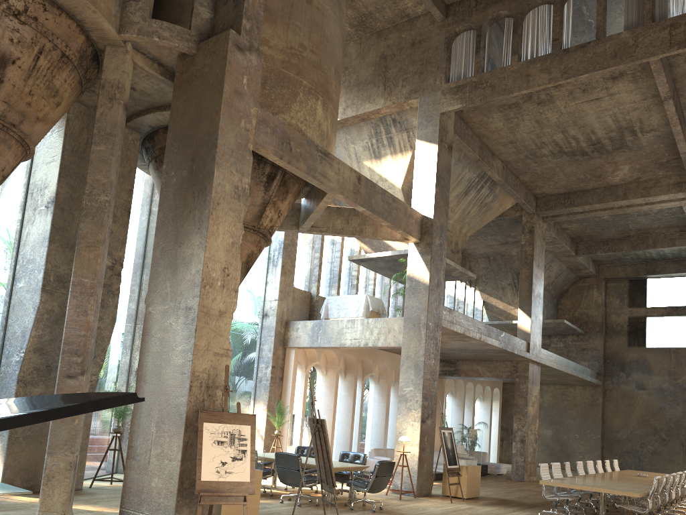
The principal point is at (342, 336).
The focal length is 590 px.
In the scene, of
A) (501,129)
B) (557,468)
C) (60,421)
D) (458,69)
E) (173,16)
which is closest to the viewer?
(60,421)

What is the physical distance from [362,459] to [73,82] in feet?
26.8

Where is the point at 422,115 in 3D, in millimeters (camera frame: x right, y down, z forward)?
(1898, -5291, 14075)

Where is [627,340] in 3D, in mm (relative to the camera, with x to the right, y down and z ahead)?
(12654, 139, 26197)

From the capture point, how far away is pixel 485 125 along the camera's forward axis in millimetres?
15296

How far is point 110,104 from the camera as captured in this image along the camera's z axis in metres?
7.94

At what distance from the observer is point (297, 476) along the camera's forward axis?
398 inches

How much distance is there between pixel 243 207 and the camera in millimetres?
7822

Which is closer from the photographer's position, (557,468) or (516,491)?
(557,468)

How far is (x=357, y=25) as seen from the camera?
49.8ft

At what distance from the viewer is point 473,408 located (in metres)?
25.3

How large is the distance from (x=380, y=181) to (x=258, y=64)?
333 inches

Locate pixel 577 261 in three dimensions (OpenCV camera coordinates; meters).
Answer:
(9.91, -3.18, 24.85)

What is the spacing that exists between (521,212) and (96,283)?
15821 millimetres

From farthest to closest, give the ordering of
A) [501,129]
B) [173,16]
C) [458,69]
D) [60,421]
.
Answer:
[501,129] > [458,69] > [173,16] > [60,421]

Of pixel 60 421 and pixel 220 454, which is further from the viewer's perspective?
pixel 60 421

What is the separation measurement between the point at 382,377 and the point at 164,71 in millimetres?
13067

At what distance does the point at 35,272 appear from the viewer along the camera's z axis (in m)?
9.36

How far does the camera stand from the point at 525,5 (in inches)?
508

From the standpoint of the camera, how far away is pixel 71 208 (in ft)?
31.4

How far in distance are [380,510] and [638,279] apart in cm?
2101

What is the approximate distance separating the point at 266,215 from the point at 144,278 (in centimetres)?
375

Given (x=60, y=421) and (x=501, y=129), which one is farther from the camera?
(x=501, y=129)
